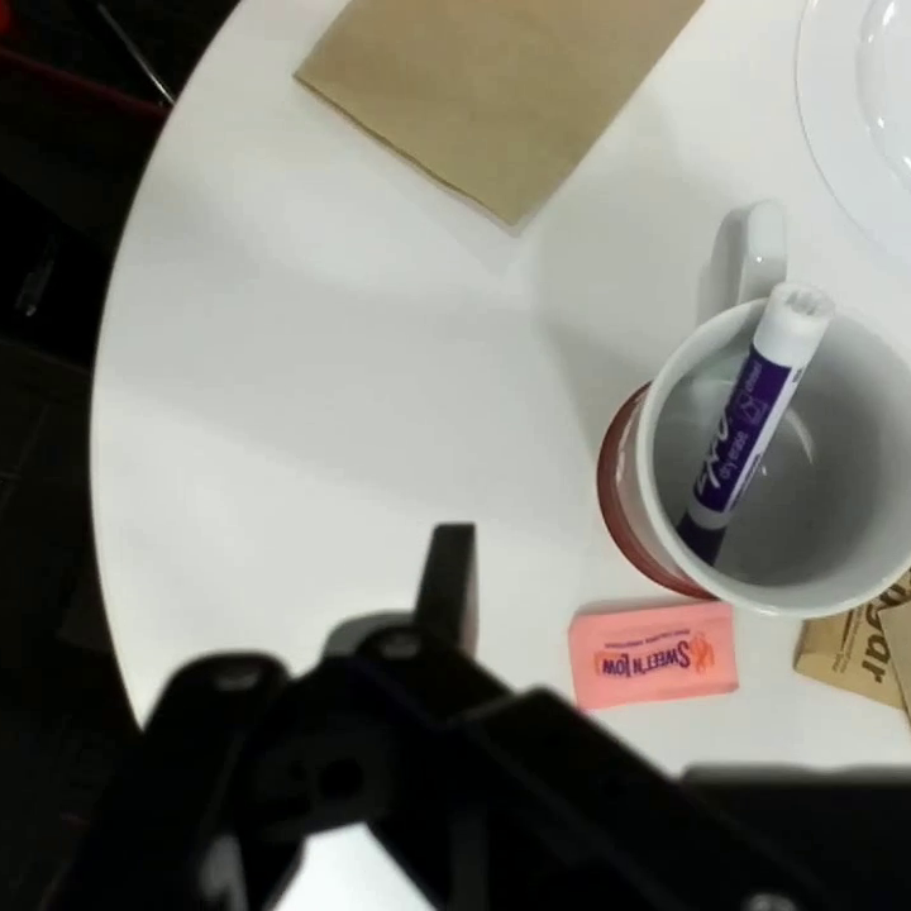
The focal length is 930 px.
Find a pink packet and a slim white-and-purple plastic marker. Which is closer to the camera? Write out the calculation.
Pink packet: at (654, 656), depth ~ 34.9 cm
Slim white-and-purple plastic marker: at (795, 320), depth ~ 25.6 cm
Comparison: 25.6 < 34.9
Answer: slim white-and-purple plastic marker
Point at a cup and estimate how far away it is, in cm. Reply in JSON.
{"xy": [834, 520], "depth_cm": 32.3}
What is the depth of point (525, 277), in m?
0.366
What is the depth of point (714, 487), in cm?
30.4
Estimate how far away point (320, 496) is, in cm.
34.9
